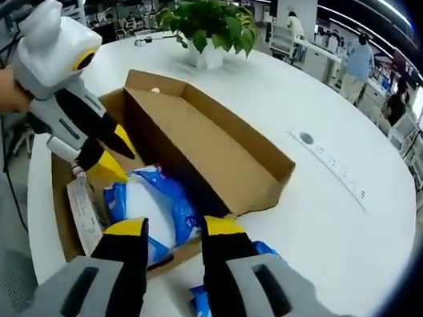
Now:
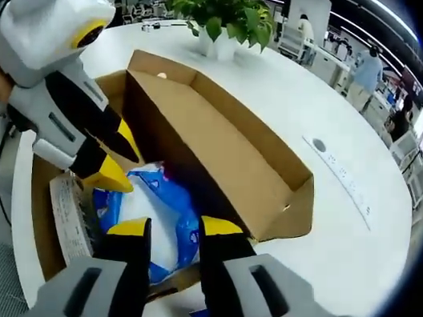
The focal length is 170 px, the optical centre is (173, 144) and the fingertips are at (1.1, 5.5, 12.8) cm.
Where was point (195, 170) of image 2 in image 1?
[185, 166]
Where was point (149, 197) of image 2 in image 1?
[149, 190]
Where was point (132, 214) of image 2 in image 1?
[136, 204]
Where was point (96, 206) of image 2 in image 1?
[107, 201]
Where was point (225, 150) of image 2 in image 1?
[211, 150]
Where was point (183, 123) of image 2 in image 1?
[175, 130]
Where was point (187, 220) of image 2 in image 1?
[181, 207]
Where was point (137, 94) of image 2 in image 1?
[134, 108]
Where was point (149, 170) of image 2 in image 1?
[149, 170]
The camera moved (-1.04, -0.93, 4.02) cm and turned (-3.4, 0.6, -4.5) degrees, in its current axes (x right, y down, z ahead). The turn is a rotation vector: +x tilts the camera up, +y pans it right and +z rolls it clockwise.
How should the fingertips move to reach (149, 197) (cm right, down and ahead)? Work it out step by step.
Same point in image 1: (149, 190)
Lens distortion: small
Corrected for the turn = (149, 190) rotated by (3.4, -0.6, 4.5) degrees = (144, 177)
Parallax in y = 177 - 197 = -20 px
Pixels from centre = 177 - 144 = 33 px
Depth = (focal length * move down - pixels from centre * move ahead) / parallax = (170 * (-0.93) - 33 * 4.02) / (-20) = (-158.1 - 132.66) / (-20) = -290.76 / (-20) = 14.5 cm
Right of the camera ≈ -2.2 cm
Down from the camera ≈ 4.7 cm
From the fingertips = (right, down, depth) - fingertips = (-2.2, 4.7, 14.5) - (1.1, 5.5, 12.8) = (-3.3, -0.8, 1.7) cm
Would the fingertips close on that exact spot? no
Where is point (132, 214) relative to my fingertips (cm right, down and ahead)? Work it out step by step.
Same point in image 1: (136, 204)
Lens distortion: small
Corrected for the turn = (136, 204) rotated by (3.4, -0.6, 4.5) degrees = (131, 190)
Parallax in y = 190 - 214 = -24 px
Pixels from centre = 190 - 144 = 46 px
Depth = (focal length * move down - pixels from centre * move ahead) / parallax = (170 * (-0.93) - 46 * 4.02) / (-24) = (-158.1 - 184.92) / (-24) = -343.02 / (-24) = 14.3 cm
Right of the camera ≈ -3.8 cm
Down from the camera ≈ 6.4 cm
From the fingertips = (right, down, depth) - fingertips = (-3.8, 6.4, 14.3) - (1.1, 5.5, 12.8) = (-4.9, 0.9, 1.5) cm
Would the fingertips close on that exact spot? no
